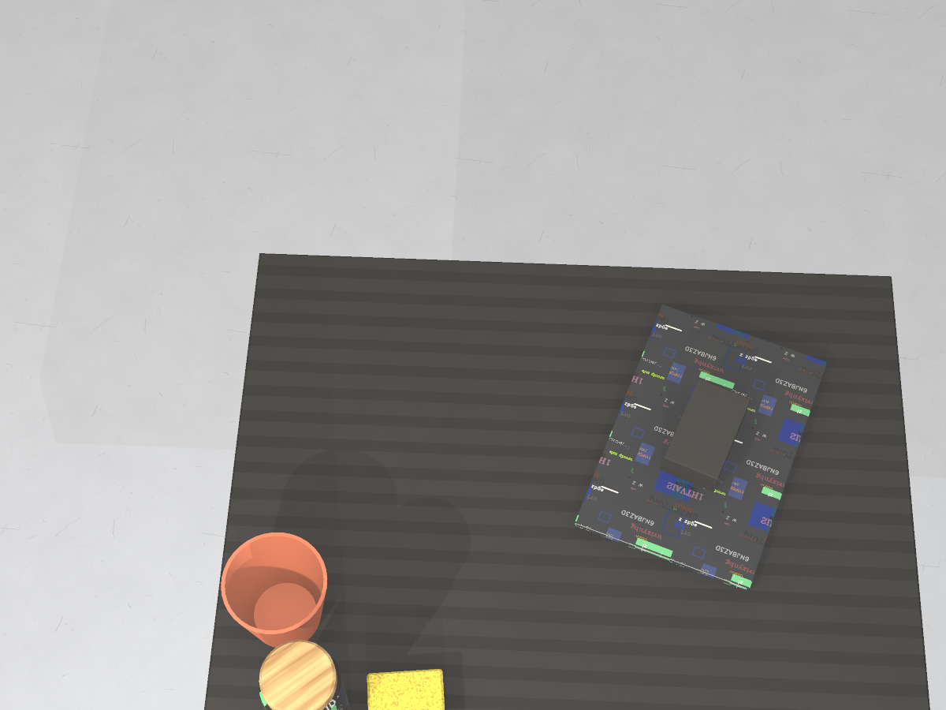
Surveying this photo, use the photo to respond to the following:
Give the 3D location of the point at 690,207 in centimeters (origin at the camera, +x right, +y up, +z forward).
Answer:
(32.1, 21.8, 228.1)

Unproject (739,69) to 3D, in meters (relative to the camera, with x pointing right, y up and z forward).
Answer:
(0.411, 0.441, 2.393)

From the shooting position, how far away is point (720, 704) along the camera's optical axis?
126.5 cm

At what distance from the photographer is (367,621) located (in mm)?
1296

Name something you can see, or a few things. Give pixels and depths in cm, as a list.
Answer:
- book (750, 468): 134.8 cm

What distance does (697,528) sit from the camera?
1323 mm

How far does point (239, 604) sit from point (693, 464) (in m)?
0.397

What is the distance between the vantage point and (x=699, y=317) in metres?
1.415

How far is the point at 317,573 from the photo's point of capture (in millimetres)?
1253

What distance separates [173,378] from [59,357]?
0.166 m

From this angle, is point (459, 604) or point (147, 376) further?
point (147, 376)

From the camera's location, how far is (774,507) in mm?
1332

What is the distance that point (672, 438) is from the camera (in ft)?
4.360

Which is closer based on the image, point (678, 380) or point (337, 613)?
point (337, 613)

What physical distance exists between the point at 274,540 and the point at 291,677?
0.146 meters

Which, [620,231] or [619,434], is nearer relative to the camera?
[619,434]

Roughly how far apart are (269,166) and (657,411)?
3.614 feet

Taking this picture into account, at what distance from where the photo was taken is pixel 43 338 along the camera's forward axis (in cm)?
218.5
